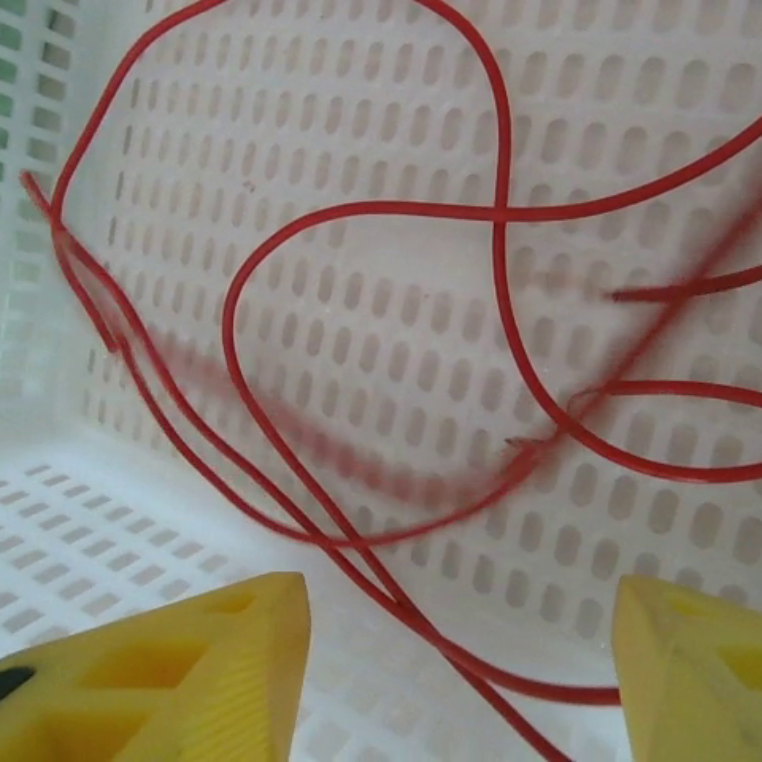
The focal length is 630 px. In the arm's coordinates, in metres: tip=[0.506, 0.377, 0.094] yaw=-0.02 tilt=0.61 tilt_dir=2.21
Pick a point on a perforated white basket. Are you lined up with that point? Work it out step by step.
Perforated white basket: pixel (277, 110)
Spot straight below the gripper: (564, 520)
Offset right in the image ≈ -0.086 m
Offset up in the image ≈ 0.114 m
Image right, in the arm's axes = (cos(yaw), sin(yaw)) = (cos(-0.02), sin(-0.02)) = (1.000, -0.020)
Image up, in the arm's axes = (-sin(yaw), cos(yaw)) = (0.020, 1.000)
Move = offset right × image right + offset up × image up = -0.086 × (1.000, -0.020) + 0.114 × (0.020, 1.000) = (-0.084, 0.116) m
Target = tip + move = (0.506, 0.377) + (-0.084, 0.116) = (0.422, 0.493) m
Length of the move = √((-0.084)² + 0.116²) = 0.143 m
Lined up (within 0.02 m)? 0.143 ≥ 0.02, so no
